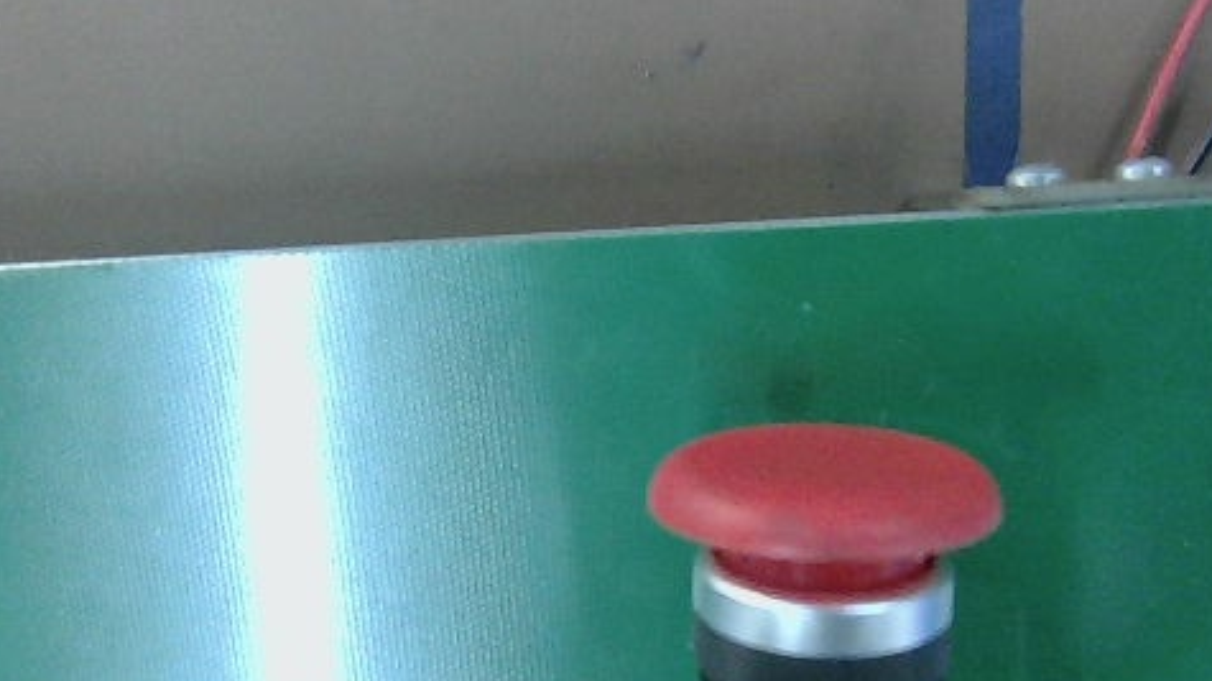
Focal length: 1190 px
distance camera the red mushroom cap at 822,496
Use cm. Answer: 13.4 cm
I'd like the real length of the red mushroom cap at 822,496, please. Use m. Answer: 0.041 m
